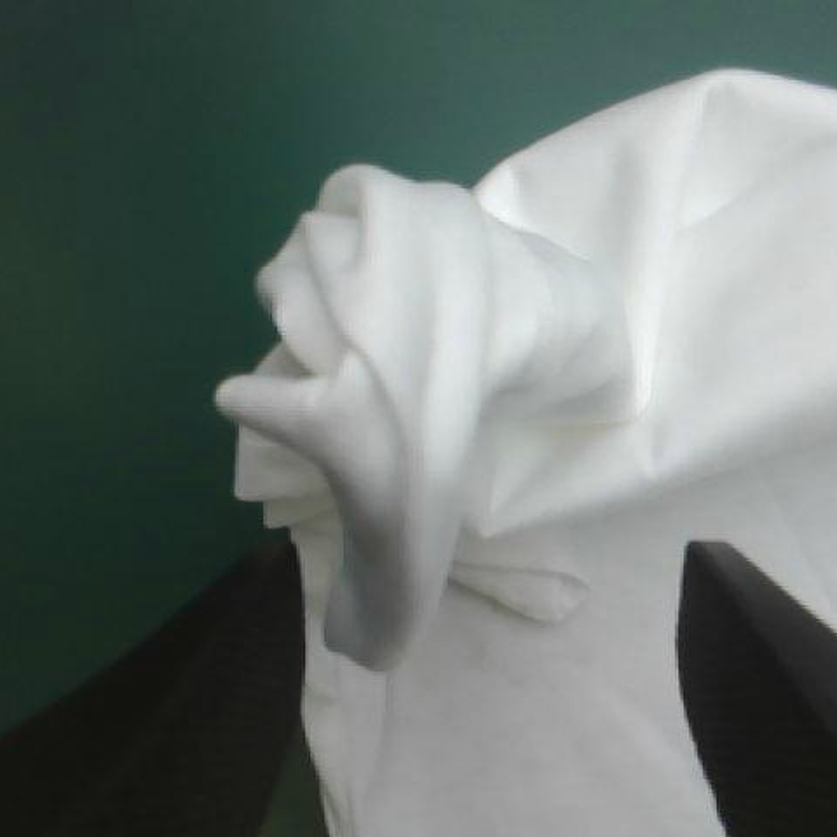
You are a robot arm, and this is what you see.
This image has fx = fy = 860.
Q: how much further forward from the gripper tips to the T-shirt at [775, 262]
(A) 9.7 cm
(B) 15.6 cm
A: A
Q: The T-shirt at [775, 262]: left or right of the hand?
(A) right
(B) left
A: A
